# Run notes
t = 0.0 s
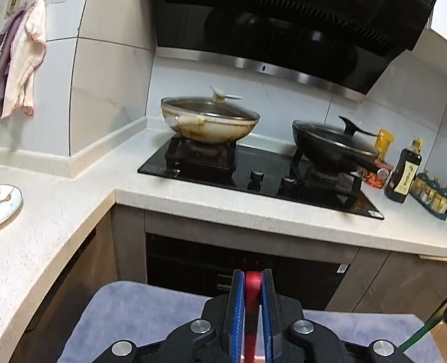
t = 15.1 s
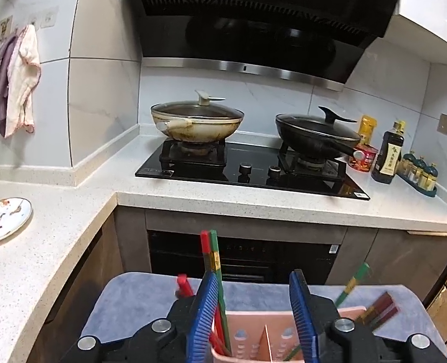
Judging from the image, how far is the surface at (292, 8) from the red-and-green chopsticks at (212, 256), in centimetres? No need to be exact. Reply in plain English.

The distance is about 82 cm.

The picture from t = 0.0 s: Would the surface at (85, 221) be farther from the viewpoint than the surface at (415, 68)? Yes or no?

no

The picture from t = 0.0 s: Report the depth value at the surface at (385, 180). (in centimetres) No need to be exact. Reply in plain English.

That's 96 cm.

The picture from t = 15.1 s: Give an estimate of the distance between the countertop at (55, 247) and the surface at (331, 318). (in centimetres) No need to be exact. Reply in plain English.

Close to 51 cm.

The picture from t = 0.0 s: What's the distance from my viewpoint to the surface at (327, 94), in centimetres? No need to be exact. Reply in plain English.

I'd estimate 102 cm.

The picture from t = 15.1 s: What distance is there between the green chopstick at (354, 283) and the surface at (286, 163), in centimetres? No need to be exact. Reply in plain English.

Roughly 74 cm in a straight line.

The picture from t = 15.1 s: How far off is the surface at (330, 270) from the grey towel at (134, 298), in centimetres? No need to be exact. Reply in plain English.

Best guess: 64 cm.

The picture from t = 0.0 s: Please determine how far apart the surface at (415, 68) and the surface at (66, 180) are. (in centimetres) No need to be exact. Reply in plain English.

It comes to 147 cm.

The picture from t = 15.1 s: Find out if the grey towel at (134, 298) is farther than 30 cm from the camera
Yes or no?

yes

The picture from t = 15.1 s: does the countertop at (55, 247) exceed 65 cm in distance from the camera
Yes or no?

no

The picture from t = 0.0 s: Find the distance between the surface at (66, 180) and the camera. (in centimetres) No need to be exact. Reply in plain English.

Roughly 58 cm from the viewpoint.

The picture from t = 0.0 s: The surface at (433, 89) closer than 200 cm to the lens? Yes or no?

yes

